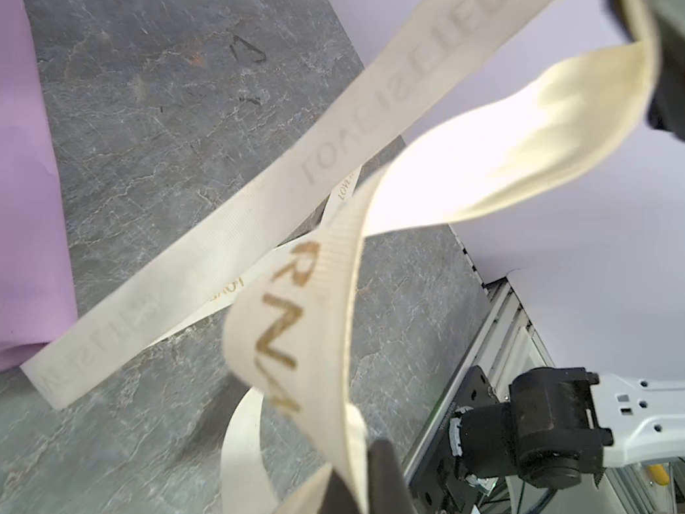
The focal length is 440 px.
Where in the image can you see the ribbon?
(298, 349)

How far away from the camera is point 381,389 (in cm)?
42.8

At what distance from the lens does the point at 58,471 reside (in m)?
0.242

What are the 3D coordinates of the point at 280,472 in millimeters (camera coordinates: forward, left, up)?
(328, 43, -141)

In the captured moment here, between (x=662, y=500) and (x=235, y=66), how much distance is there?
99.2 centimetres

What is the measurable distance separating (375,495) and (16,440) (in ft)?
0.761

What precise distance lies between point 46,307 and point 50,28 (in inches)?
8.04

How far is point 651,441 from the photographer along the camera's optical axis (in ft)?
1.158

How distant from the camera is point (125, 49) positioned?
35.5 centimetres

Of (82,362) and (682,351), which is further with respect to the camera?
(682,351)

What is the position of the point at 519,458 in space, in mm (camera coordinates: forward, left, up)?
(397, -157, -163)

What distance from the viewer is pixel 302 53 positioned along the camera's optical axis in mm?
536

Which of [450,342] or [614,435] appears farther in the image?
[450,342]

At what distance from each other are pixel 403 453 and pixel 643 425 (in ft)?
0.654

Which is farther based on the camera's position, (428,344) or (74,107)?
(428,344)

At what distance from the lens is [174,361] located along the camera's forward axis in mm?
301

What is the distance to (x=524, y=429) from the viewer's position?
1.286ft

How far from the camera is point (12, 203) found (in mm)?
241
